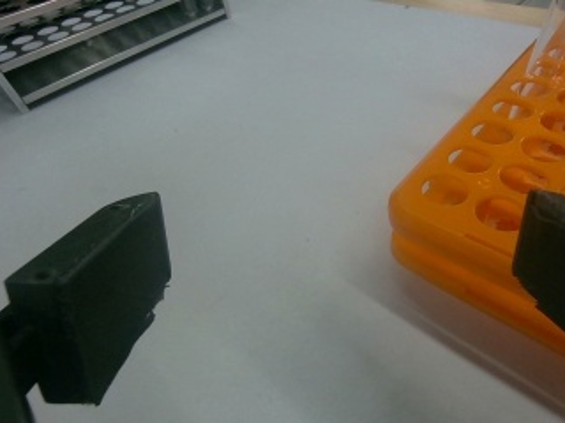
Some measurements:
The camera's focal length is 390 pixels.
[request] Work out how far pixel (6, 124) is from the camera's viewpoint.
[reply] around 35.5 cm
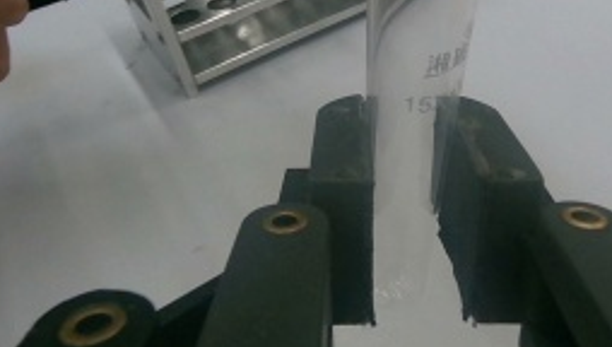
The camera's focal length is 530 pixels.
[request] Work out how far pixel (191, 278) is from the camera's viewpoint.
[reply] around 23.2 cm
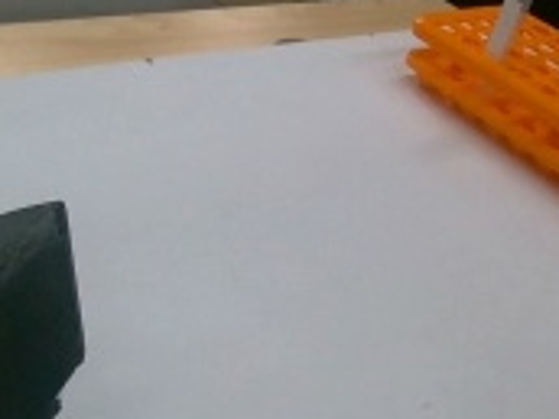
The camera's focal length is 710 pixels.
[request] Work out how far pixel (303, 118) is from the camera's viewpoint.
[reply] around 43.9 cm
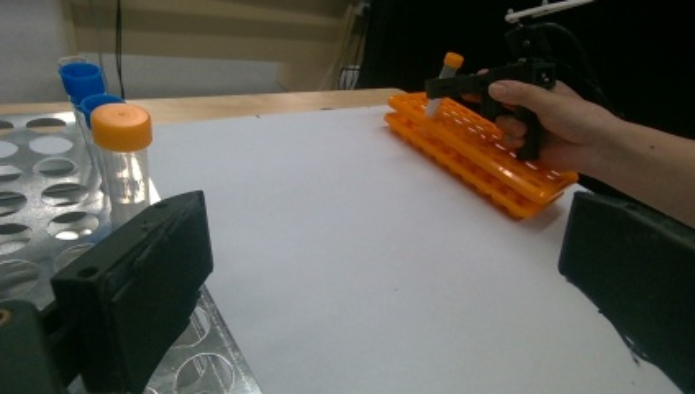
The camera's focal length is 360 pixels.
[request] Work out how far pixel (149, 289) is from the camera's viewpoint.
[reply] around 6.5 cm
